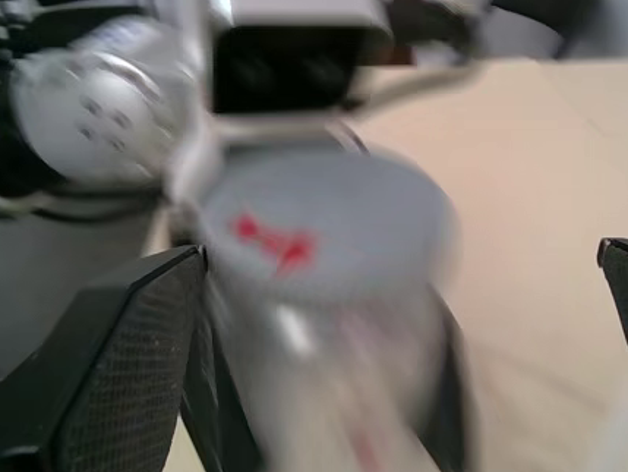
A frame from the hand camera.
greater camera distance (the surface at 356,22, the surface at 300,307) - the surface at 356,22
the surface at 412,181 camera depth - 0.13 m
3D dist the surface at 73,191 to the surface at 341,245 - 0.22 m
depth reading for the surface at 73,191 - 0.29 m
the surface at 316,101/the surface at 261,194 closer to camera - the surface at 261,194
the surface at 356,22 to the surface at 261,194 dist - 0.04 m
